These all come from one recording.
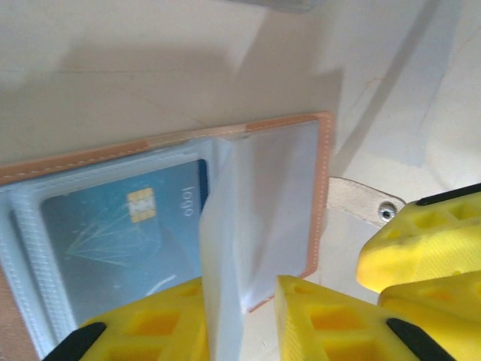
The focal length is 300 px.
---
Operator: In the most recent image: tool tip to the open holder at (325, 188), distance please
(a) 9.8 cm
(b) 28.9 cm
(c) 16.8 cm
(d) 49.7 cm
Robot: a
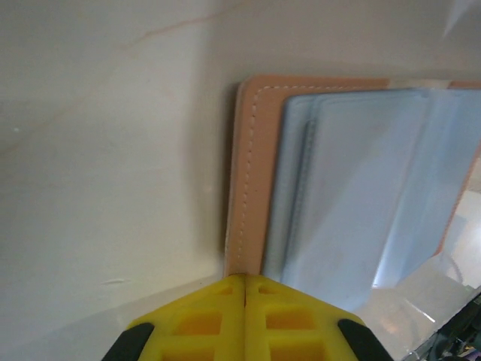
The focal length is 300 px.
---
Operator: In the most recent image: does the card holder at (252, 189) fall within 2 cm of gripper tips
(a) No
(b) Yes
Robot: a
